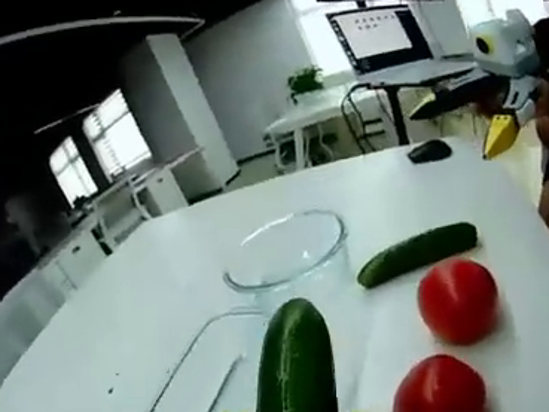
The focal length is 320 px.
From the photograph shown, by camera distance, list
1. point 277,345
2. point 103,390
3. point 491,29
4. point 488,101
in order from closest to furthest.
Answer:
point 277,345, point 491,29, point 488,101, point 103,390

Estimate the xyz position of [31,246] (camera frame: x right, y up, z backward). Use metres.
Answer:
(-2.869, -0.316, -2.879)

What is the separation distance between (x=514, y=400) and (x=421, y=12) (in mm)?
4635

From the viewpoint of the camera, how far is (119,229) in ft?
8.119

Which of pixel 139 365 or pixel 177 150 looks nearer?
pixel 139 365

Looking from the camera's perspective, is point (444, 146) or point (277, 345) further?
point (444, 146)

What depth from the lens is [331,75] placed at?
4339 millimetres

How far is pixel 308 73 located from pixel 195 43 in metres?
2.890

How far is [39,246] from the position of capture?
9.742 feet

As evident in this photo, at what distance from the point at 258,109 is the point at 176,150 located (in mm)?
1434

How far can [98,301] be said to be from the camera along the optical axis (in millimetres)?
702

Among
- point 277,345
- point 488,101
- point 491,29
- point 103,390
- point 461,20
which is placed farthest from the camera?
point 461,20

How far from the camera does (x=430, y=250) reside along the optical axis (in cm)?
32.7

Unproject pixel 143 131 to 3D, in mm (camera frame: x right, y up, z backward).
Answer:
(-1945, 1163, -4344)

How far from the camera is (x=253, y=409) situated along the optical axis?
0.254 m

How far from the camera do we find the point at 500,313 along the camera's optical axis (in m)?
0.228

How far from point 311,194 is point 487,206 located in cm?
38.7

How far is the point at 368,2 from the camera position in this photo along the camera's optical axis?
2.951 ft

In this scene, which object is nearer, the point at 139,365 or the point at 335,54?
the point at 139,365

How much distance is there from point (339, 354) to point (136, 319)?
41.8cm

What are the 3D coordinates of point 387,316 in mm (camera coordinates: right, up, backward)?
(117, -112, -297)

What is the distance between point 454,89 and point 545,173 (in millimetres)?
716

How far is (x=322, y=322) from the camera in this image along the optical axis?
0.426 feet
